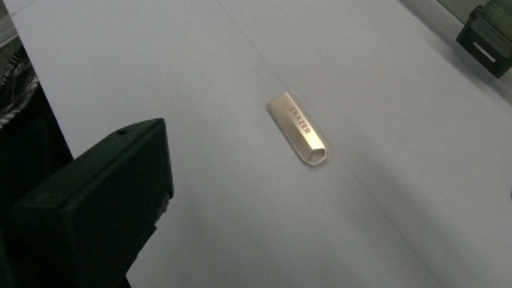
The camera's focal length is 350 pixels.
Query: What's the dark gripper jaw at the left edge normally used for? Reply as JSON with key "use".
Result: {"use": "gripping and holding objects"}
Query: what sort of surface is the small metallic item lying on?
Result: It's lying on a flat, plain whitish-grey surface with a thin line running across it.
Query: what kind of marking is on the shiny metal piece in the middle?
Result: dark printed capital letters
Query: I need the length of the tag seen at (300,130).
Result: About 3.9 centimetres
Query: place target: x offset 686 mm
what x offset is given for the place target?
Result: 686 mm
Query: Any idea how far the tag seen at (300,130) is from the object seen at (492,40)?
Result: About 9.2 centimetres
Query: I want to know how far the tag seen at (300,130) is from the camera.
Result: About 16.5 centimetres
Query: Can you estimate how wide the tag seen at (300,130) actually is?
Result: About 1.3 centimetres
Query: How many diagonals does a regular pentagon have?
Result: A regular pentagon has five diagonals.
